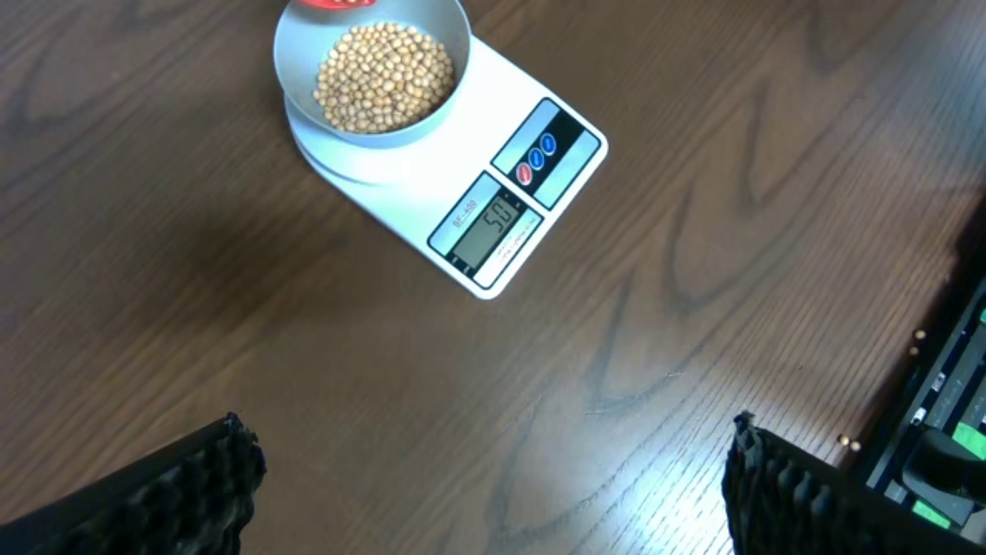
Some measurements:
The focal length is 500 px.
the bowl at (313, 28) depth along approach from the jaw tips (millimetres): 290
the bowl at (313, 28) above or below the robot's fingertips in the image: above
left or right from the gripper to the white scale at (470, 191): left
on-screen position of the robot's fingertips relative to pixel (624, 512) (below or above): above
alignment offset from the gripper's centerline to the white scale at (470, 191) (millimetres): left 18; down 30
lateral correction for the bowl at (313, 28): left
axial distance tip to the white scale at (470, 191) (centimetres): 27
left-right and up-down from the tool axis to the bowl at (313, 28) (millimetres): left 119; up 75
